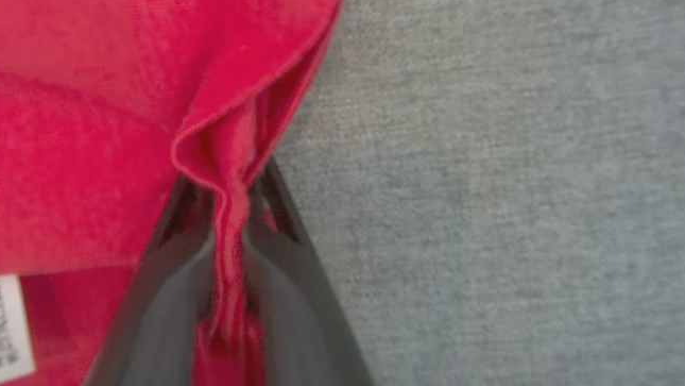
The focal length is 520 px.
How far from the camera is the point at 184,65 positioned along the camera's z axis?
0.086 metres

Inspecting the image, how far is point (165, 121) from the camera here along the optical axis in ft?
0.296

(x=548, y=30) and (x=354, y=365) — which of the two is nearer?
(x=354, y=365)

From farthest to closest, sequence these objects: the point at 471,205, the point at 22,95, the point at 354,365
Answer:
1. the point at 471,205
2. the point at 22,95
3. the point at 354,365

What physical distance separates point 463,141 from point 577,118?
0.021 m

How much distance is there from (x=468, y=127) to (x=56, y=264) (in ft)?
0.261

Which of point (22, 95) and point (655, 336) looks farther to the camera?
point (655, 336)

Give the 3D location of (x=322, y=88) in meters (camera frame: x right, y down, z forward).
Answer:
(-0.004, -0.019, 0.098)

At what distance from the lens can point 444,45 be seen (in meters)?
0.101

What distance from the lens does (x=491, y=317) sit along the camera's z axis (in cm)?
11.2

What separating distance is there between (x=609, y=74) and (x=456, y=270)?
1.77 inches

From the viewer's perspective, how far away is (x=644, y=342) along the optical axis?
0.388ft

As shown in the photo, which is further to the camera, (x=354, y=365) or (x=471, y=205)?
(x=471, y=205)

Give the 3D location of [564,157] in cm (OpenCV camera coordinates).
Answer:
(3.9, -0.7, 10.8)

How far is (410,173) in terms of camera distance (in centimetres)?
10.4

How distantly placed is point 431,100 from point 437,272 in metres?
0.032

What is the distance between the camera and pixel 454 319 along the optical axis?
0.365ft

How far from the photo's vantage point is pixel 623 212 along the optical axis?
0.112 meters

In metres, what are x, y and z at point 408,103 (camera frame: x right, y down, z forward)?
(0.012, -0.017, 0.102)

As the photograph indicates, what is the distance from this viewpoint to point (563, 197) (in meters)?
0.110

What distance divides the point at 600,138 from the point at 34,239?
0.105 m

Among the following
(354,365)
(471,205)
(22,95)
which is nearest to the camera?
(354,365)
